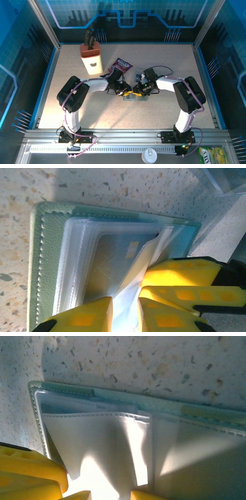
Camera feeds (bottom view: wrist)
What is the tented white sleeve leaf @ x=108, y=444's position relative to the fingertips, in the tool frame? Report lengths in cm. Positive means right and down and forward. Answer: -0.2, -2.9, 0.6
